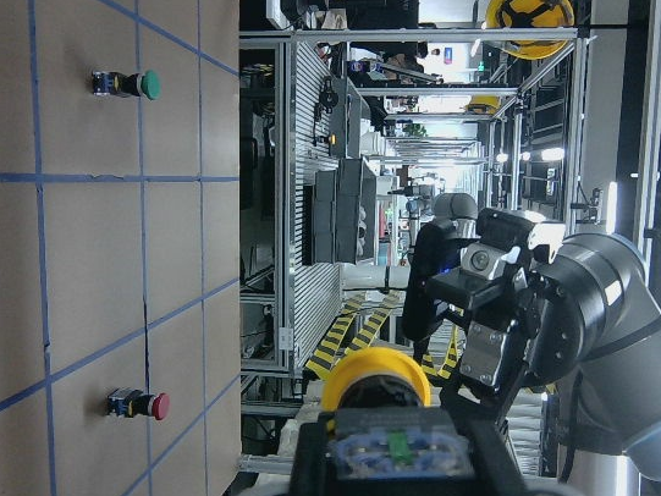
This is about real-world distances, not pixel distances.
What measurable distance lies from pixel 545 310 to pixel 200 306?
925 mm

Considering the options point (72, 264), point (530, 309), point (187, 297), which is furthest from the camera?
point (187, 297)

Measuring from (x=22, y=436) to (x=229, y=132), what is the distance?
801 millimetres

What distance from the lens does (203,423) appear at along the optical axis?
1186 mm

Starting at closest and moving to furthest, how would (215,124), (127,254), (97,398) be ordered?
(97,398), (127,254), (215,124)

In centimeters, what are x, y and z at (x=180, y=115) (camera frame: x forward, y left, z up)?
(102.7, 26.9, 23.7)

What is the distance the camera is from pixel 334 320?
9.531 feet

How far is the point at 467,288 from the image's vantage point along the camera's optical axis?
10.23 inches

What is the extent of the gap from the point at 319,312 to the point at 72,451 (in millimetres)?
1848

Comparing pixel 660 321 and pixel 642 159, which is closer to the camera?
pixel 660 321

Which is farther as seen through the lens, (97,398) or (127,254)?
(127,254)

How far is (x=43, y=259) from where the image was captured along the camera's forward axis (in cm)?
67.3

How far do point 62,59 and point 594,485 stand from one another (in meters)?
0.728

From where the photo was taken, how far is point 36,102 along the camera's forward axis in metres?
0.650

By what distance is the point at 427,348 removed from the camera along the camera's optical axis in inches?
16.32

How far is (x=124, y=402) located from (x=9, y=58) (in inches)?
18.70

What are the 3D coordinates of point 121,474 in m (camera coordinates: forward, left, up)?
(0.865, 0.315, -0.342)

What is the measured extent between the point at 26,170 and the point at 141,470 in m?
0.532

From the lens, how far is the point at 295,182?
6.541ft

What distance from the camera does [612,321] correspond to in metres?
0.394

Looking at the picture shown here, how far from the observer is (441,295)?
10.60 inches

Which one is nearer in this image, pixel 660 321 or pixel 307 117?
pixel 660 321

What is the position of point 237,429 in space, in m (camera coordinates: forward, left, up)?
(1.424, 0.232, -0.454)
